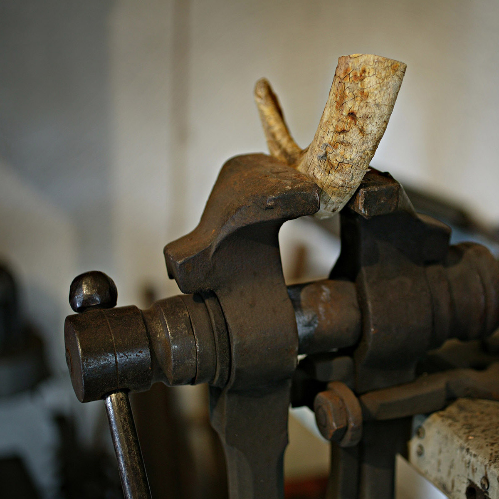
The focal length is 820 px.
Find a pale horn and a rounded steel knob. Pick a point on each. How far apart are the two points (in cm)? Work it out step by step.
Pale horn: pixel (338, 125), depth ~ 48.3 cm
Rounded steel knob: pixel (92, 291), depth ~ 52.0 cm
Difference across the image ~ 18.1 cm
Depth difference = 52.0 - 48.3 = 3.7 cm
Distance = sqrt(difference across the image**2 + depth difference**2) = sqrt(18.1**2 + 3.7**2) = 18.5 cm
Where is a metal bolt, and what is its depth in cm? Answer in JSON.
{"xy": [330, 416], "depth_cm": 55.0}
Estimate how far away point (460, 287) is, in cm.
58.4
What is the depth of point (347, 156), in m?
0.489
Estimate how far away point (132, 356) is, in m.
0.498
